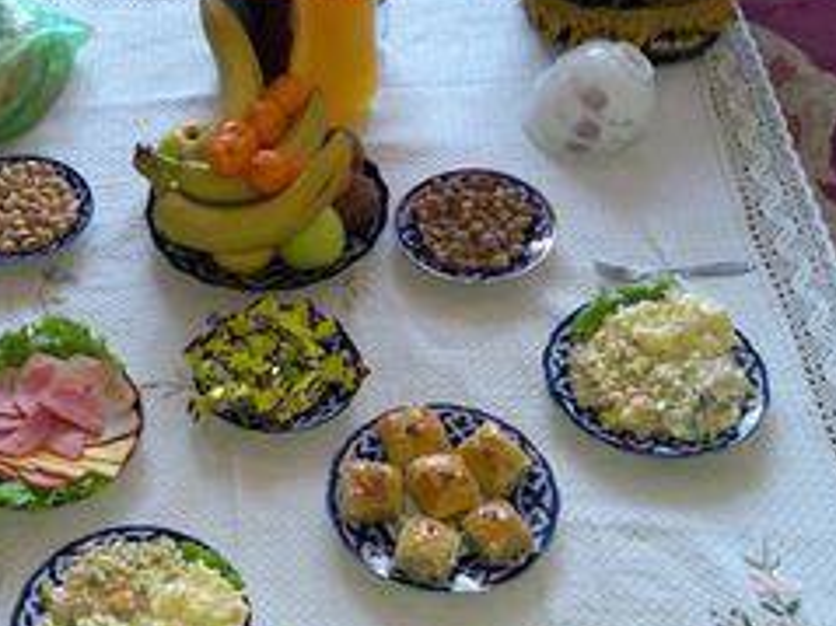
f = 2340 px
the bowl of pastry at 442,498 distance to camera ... 207.5 cm
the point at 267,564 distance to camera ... 210.0 cm
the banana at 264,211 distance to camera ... 226.7 cm
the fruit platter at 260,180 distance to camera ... 225.3 cm
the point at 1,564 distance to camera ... 211.5 cm
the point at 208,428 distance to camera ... 220.4 cm
